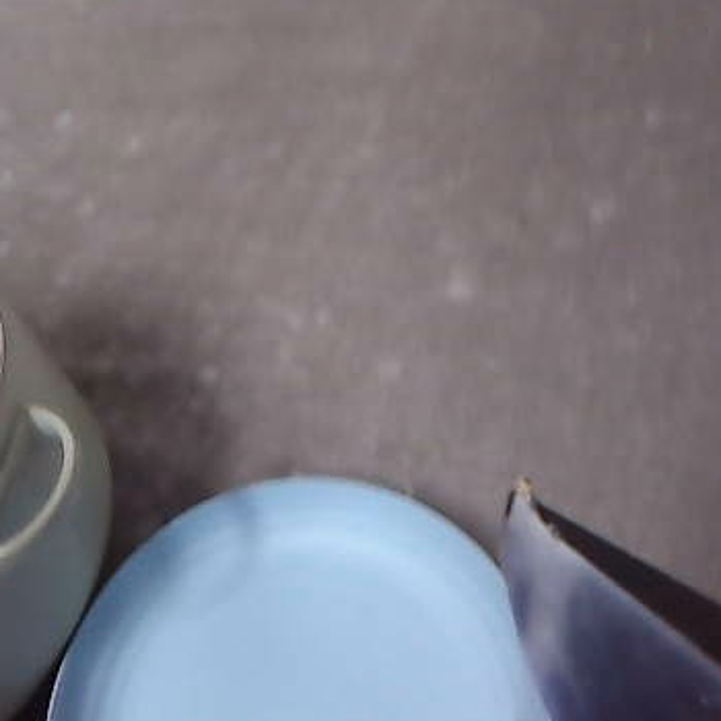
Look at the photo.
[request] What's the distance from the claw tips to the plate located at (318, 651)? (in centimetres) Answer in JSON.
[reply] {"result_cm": 4.8}
